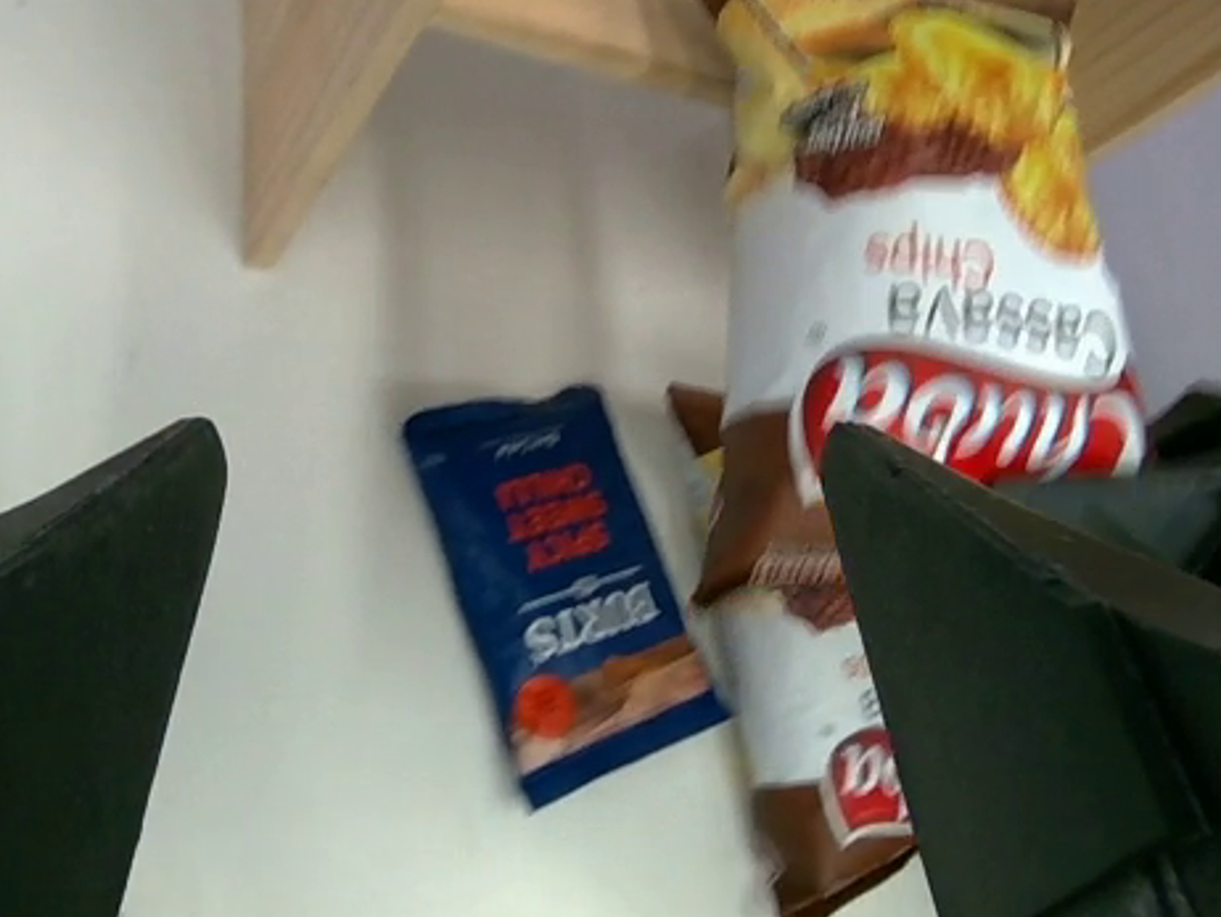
(1) Length of the chilli bag near x=566, y=590, in meters? No need to be exact.
Solution: 0.20
(2) Pick the farther one: the held bag near x=923, y=273 or the chilli bag near x=566, y=590.
Solution: chilli bag
